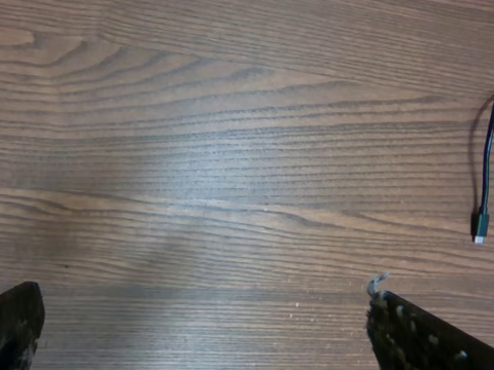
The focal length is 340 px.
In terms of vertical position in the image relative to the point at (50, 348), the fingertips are further up.
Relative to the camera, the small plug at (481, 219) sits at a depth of 324 millimeters.
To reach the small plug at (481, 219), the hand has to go right.
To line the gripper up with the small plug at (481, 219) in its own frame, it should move 265 millimeters to the right and 100 millimeters down.
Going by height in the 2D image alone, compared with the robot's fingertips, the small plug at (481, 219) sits higher.
